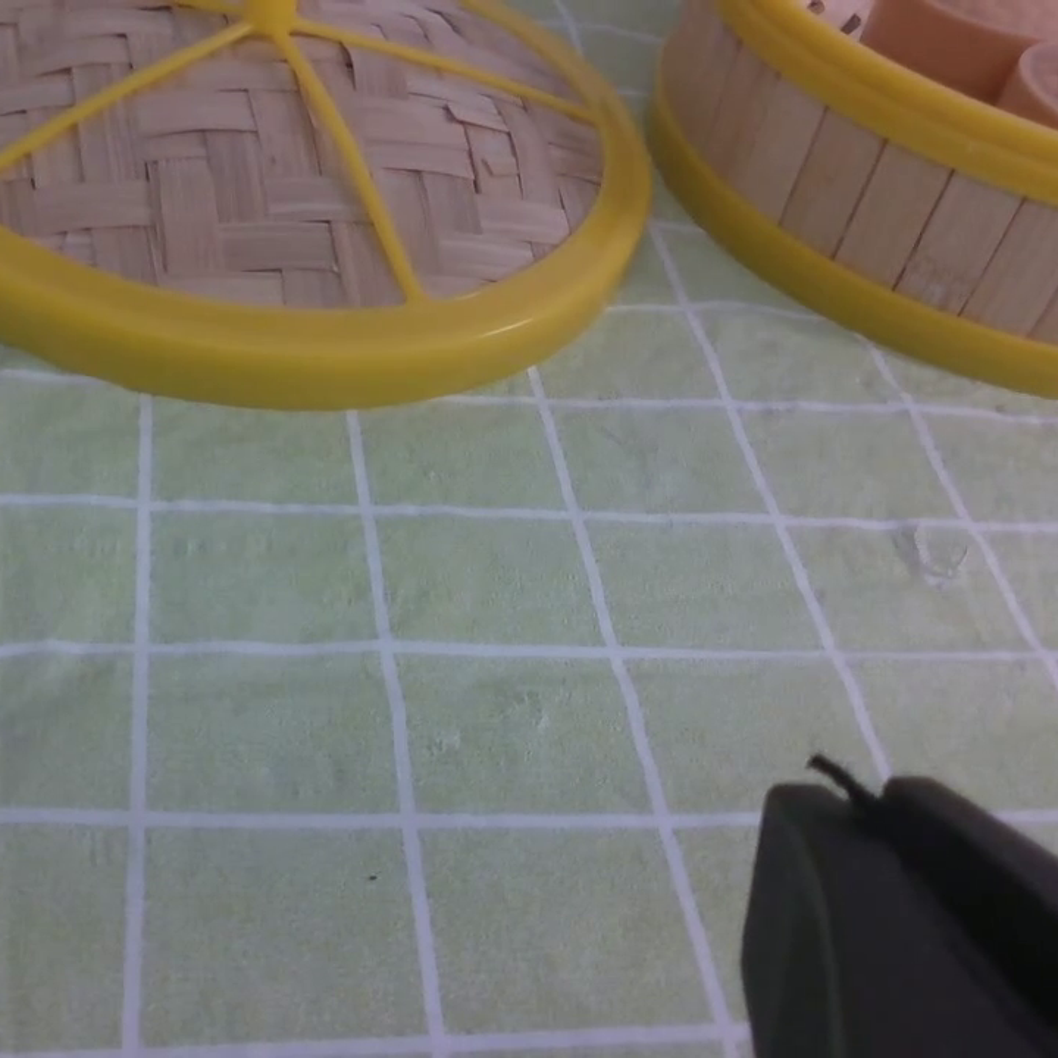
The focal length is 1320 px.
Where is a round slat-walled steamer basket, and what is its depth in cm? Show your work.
Pixel: (1044, 259)
Endpoints: (912, 355), (1013, 117)
Size in the image = √((1013 - 912)² + (355 - 117)²) = 259 px
True size ≈ 6.5 cm
Depth = focal length × true size / size in the image = 1320 × 6.5 / 259 = 33.1 cm
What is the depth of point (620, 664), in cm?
26.7
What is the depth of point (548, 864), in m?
0.23
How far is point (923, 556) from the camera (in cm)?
30.1
